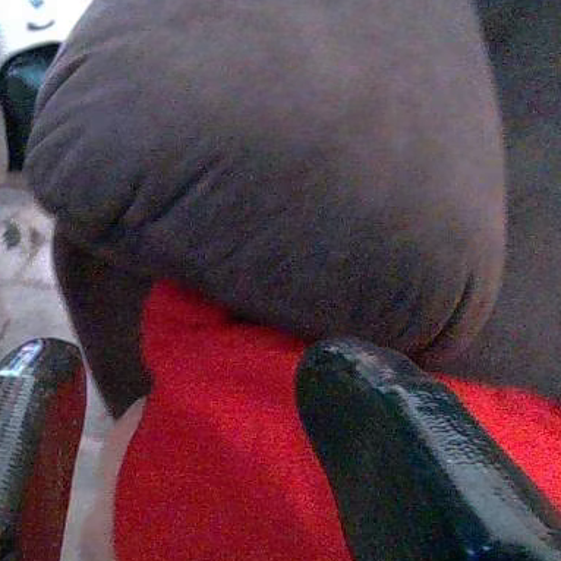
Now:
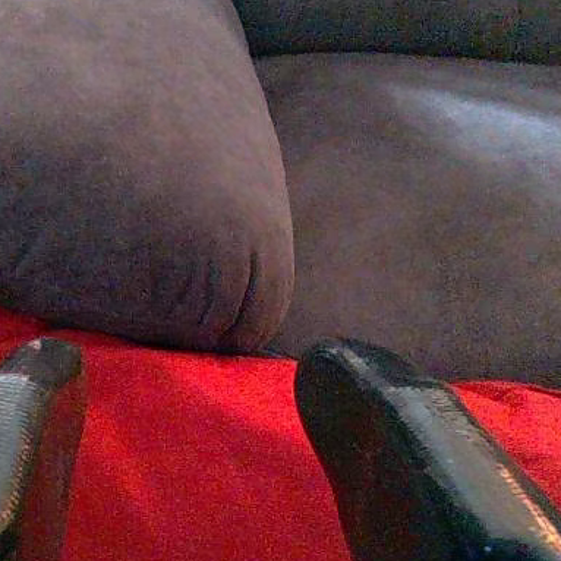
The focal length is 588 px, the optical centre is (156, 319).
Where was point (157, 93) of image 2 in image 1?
[394, 81]
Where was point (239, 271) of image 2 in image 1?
[451, 296]
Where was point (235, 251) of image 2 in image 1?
[448, 274]
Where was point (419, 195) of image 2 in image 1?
out of view
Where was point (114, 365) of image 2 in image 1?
hidden
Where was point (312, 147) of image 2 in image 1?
[527, 122]
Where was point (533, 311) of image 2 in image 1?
out of view
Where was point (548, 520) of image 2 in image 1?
on the gripper
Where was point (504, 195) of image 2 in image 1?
out of view
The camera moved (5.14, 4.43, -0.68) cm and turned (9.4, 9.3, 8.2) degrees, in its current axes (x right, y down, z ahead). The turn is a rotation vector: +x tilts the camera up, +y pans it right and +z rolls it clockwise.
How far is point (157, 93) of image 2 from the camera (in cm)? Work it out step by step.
Same point in image 1: (394, 81)
Lens distortion: small
With the camera's turn undone = (394, 81) rotated by (-9.4, -9.3, -8.2) degrees = (254, 173)
Shift in x = 254 - 157 = 97 px
Pixels from centre = 254 - 156 = 98 px
Depth = (focal length · move right - pixels from centre · move ahead) / shift = (588 · 5.14 - 98 · (-0.68)) / 97 = (3022.32 - (-66.64)) / 97 = 3088.96 / 97 = 31.8 cm
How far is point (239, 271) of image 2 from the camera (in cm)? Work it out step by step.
Same point in image 1: (451, 296)
Lens distortion: small
With the camera's turn undone = (451, 296) rotated by (-9.4, -9.3, -8.2) degrees = (341, 358)
Shift in x = 341 - 239 = 102 px
Pixels from centre = 341 - 156 = 185 px
Depth = (focal length · move right - pixels from centre · move ahead) / shift = (588 · 5.14 - 185 · (-0.68)) / 102 = (3022.32 - (-125.8)) / 102 = 3148.12 / 102 = 30.9 cm
